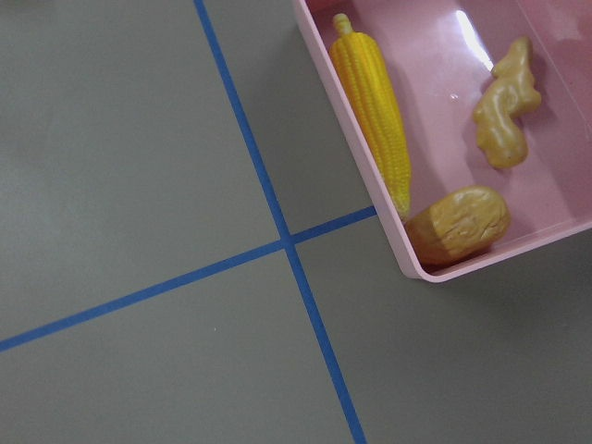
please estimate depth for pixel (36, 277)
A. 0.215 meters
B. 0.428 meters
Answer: B.
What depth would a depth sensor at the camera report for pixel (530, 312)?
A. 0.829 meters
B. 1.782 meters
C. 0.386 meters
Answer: C.
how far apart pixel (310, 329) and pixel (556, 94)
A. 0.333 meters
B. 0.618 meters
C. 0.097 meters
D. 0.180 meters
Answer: A.
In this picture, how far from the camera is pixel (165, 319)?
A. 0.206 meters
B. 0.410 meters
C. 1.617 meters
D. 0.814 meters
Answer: B.
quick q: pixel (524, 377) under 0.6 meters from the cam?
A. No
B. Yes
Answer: B.
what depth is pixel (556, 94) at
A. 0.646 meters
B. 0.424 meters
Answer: B.
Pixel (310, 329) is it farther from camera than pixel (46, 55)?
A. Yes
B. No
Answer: B.
